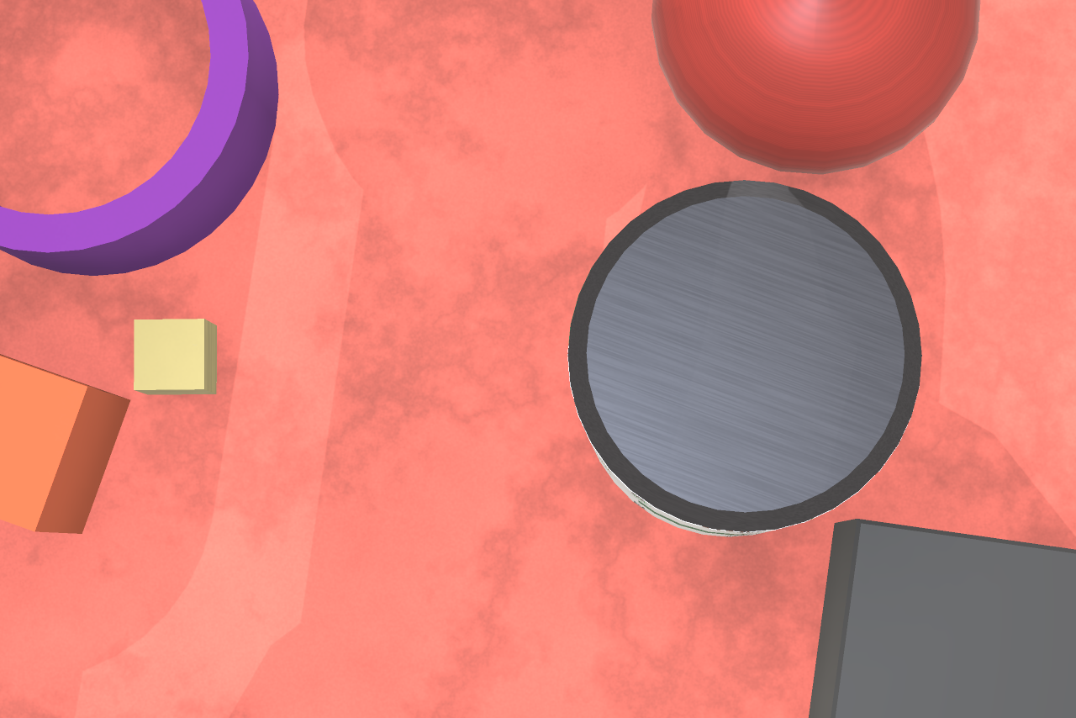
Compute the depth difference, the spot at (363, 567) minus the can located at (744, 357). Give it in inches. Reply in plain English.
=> 4.3 inches more distance.
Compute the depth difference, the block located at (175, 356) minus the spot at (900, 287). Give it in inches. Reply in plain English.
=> 3.8 inches more distance.
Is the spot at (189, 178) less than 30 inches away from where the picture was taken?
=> Yep.
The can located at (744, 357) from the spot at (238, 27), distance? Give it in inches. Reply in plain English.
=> Roughly 6.2 inches in a straight line.
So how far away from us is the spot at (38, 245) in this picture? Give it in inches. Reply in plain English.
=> That's 22.8 inches.
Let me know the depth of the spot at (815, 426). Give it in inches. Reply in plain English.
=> Estimated at 19.9 inches.
